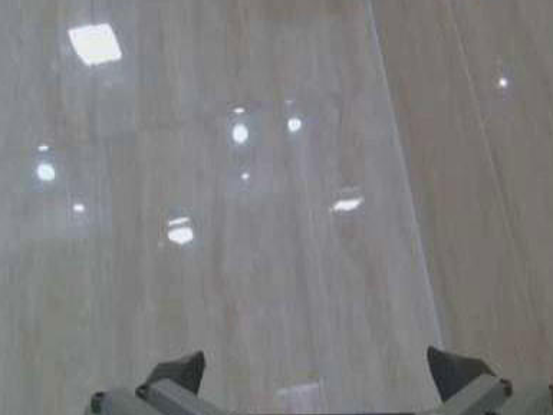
Point x=481, y=323 to point x=16, y=293, how far in meters?
Answer: 0.588
I'd like the distance from the camera to point x=490, y=306. Answer in meters.
Answer: 0.511
Is point x=175, y=318 less than 1.2 m from the camera?
Answer: Yes
